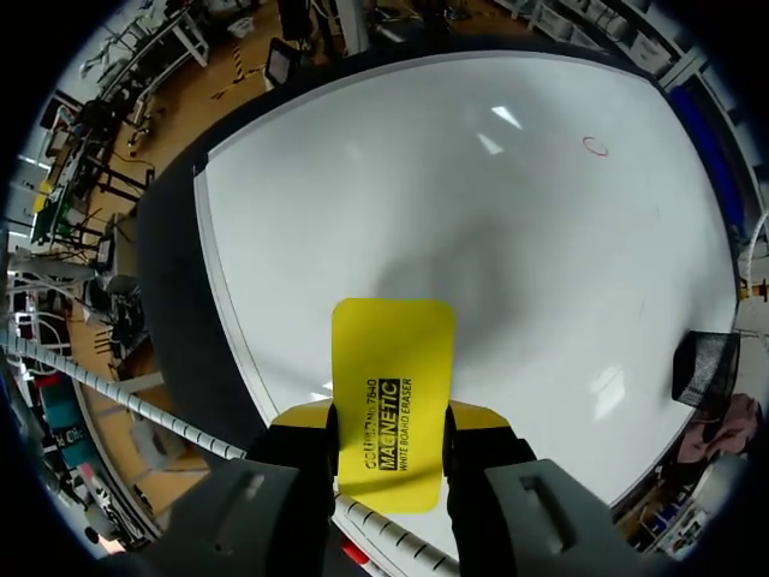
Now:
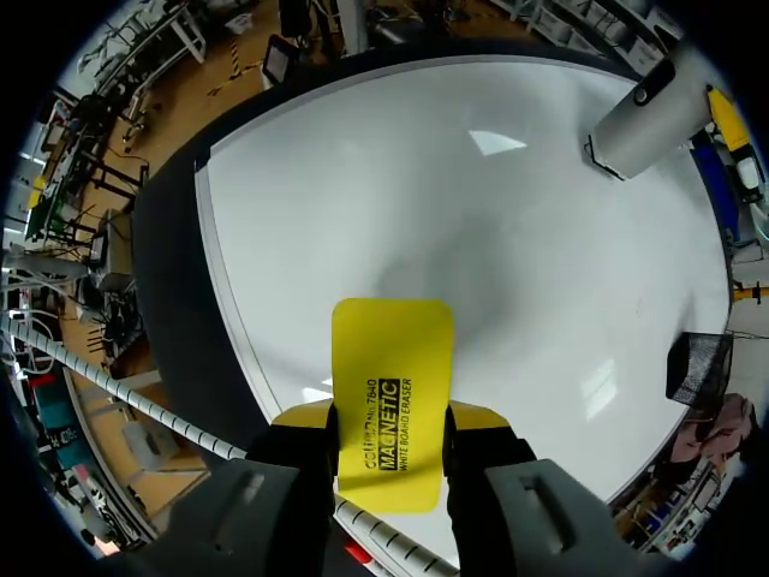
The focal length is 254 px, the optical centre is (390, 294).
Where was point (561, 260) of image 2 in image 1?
[566, 262]
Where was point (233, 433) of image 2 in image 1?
[235, 433]
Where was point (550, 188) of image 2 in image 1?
[555, 187]
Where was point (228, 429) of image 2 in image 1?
[230, 430]
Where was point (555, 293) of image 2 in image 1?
[560, 297]
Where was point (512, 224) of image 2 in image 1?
[515, 225]
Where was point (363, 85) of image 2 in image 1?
[361, 85]
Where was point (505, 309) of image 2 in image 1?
[508, 313]
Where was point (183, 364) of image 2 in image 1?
[184, 367]
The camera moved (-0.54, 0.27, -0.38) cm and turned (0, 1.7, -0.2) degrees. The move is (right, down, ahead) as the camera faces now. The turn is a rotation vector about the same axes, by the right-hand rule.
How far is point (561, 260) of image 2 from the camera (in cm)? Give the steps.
Match in image 1: (566, 262)
Lens distortion: too large to triangulate
Depth by eye ≈ 16.4 cm
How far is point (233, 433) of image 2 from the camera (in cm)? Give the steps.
Match in image 1: (235, 433)
Lens distortion: too large to triangulate
Depth by eye ≈ 16.6 cm
